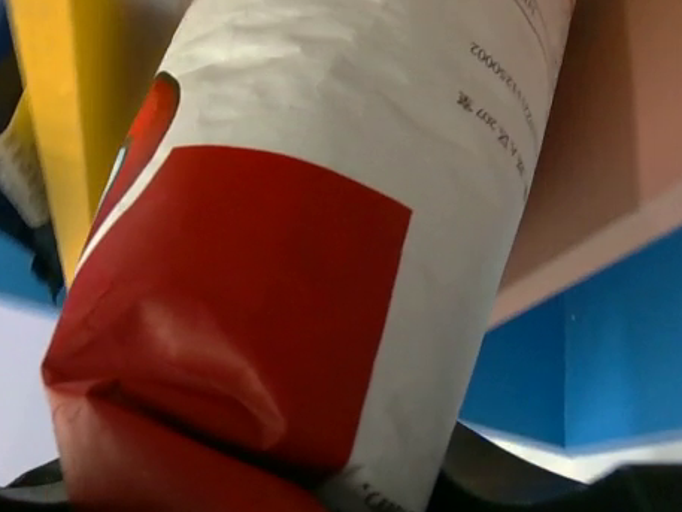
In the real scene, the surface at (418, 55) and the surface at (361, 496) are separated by 0.06m, point to point.
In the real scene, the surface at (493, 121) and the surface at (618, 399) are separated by 0.25m, point to point.
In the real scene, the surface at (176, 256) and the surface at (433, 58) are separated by 0.05m, point to point.
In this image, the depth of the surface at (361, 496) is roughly 0.07m.
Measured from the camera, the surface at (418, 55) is 0.09m away.
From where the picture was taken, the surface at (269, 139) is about 0.08m away.
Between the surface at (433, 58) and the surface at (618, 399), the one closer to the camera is the surface at (433, 58).
